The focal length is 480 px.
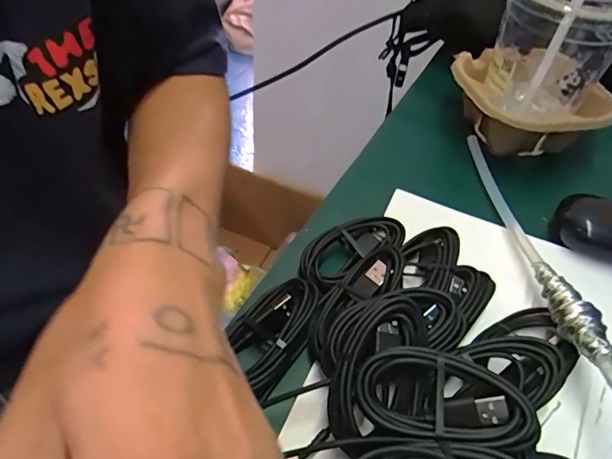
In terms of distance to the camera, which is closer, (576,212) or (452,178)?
(576,212)

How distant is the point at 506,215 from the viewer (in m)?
0.331

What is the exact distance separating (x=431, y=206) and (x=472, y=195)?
3.9cm

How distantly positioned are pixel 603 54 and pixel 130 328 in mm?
377

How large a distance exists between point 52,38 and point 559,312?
296 millimetres

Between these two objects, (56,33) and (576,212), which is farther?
(576,212)

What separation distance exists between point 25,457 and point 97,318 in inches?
1.70

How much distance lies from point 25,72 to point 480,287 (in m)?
0.278

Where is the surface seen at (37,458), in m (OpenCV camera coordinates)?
(-0.077, 0.066, 0.134)

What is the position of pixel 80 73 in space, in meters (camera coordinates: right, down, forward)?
(-0.118, -0.082, 0.246)

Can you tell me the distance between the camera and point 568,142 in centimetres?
38.3

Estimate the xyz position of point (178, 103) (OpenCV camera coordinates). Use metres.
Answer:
(-0.078, -0.077, 0.288)

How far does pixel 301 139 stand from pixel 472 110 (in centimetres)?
33.6

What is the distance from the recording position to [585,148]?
382 mm

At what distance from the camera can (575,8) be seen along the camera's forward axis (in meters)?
0.301

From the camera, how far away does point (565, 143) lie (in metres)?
0.385

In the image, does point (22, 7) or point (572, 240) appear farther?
point (572, 240)

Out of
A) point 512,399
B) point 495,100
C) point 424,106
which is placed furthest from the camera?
point 424,106

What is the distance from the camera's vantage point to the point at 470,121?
16.20 inches

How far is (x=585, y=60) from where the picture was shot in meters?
0.377

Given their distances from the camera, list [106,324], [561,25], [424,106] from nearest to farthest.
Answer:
[106,324], [561,25], [424,106]

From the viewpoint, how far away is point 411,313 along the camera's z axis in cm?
23.3

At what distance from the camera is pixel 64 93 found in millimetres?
248
